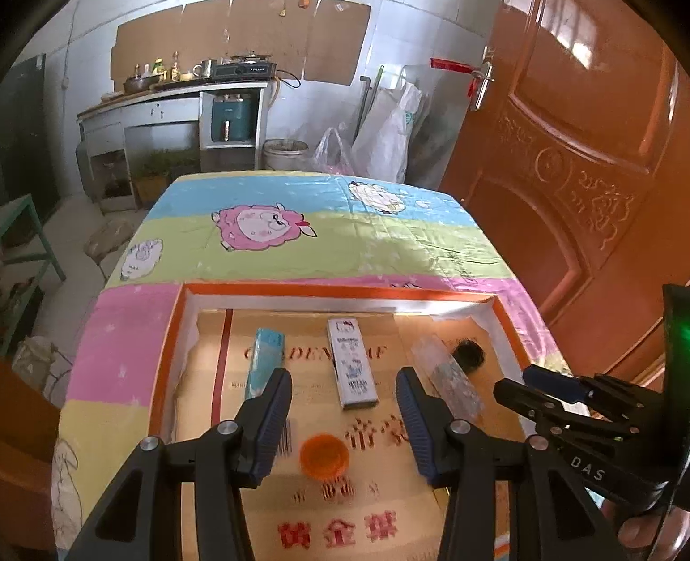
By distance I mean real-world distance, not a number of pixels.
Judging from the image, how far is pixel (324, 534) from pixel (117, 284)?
29.1 cm
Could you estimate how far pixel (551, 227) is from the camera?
50.2 cm
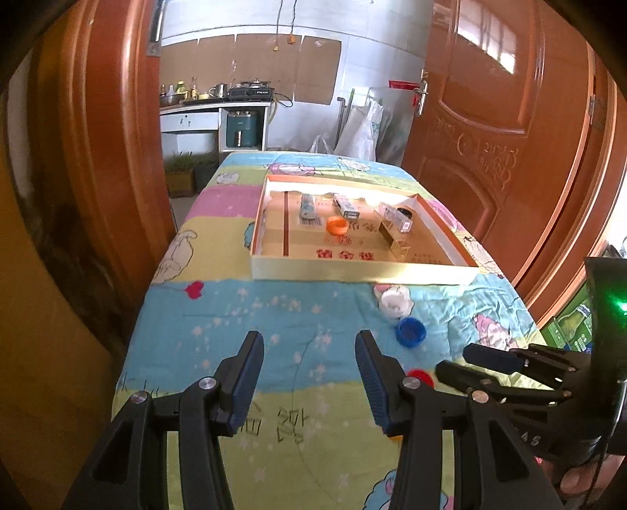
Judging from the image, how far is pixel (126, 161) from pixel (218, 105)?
151.6 cm
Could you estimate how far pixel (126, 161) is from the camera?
16.4 cm
